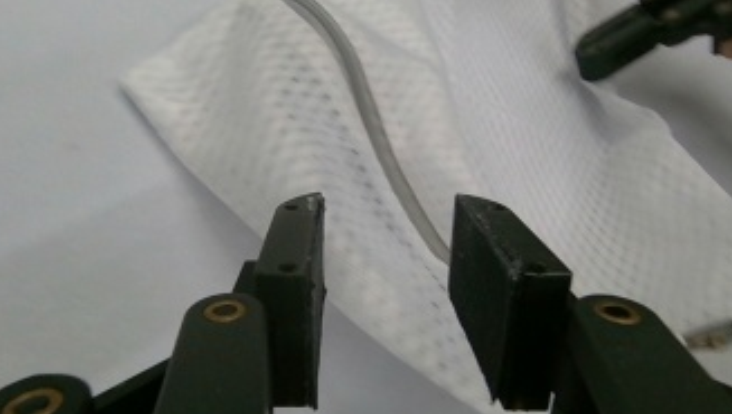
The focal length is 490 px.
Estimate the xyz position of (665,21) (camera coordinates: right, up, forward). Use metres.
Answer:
(0.157, 0.097, 0.266)

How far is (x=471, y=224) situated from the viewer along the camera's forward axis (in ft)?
0.319

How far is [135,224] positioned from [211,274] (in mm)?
29

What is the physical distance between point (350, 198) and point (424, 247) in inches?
1.39

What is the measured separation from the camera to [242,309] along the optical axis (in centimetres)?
7.2

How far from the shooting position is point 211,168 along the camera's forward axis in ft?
0.563

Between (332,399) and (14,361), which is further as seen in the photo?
(332,399)

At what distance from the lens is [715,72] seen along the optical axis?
0.398 meters

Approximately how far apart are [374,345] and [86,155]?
11.7 cm

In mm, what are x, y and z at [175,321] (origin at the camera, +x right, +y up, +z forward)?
(-58, -35, 145)

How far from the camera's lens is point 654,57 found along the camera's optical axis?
1.210ft

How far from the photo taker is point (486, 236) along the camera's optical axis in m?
0.090

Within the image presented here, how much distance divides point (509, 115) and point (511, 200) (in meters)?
0.055

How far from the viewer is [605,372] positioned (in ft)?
0.204

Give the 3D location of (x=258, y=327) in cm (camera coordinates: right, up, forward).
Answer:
(-1.5, -1.7, 6.8)

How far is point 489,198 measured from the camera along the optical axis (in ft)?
0.742

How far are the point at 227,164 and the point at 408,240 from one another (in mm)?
73

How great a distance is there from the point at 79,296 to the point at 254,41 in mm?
114

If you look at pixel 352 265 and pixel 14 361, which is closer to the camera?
pixel 14 361

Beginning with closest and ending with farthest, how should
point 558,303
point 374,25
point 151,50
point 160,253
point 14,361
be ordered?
point 558,303 → point 14,361 → point 160,253 → point 151,50 → point 374,25

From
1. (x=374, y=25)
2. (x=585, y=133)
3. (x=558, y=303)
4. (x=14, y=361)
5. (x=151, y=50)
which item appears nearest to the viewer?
(x=558, y=303)

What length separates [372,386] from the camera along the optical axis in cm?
16.2

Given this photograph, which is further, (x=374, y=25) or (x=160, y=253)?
(x=374, y=25)
